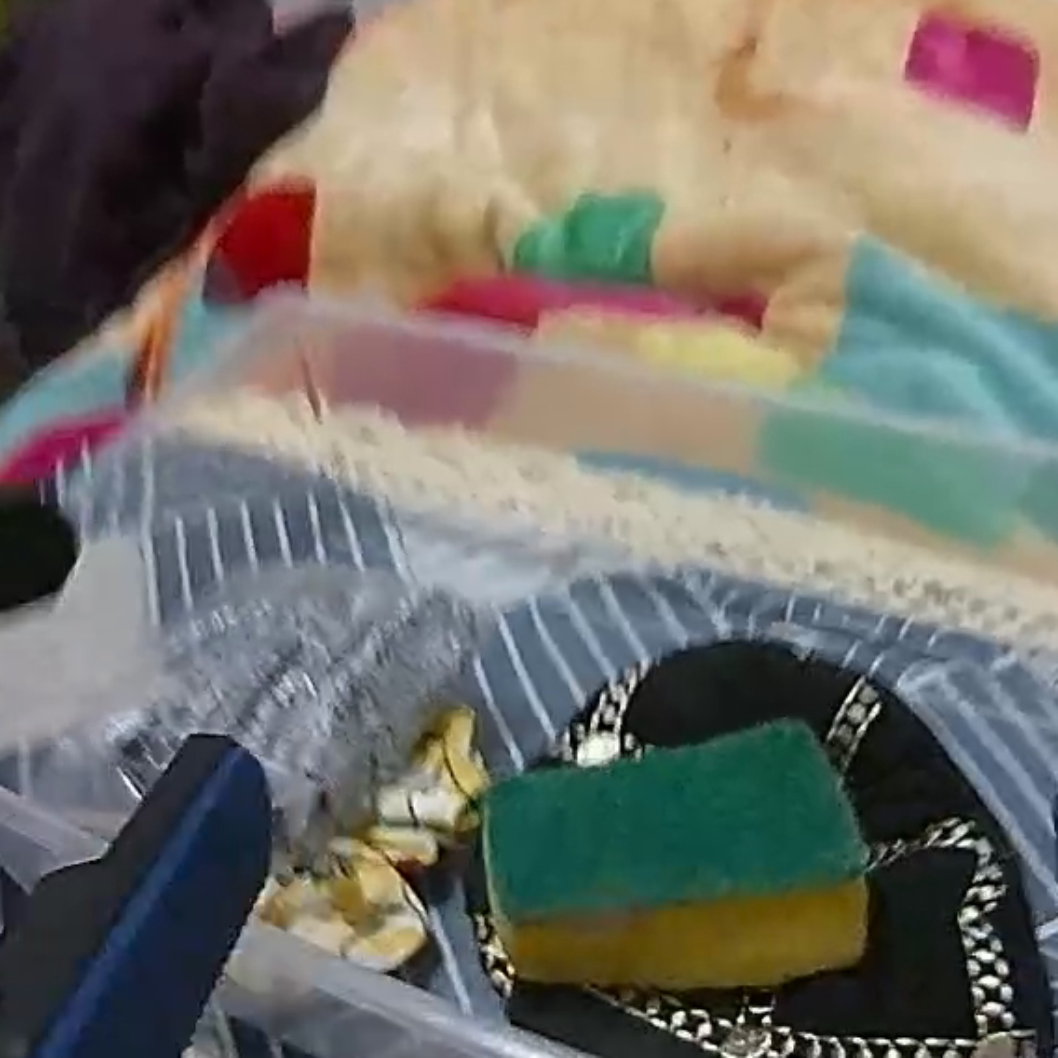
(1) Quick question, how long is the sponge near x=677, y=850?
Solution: About 6.3 centimetres, I think.
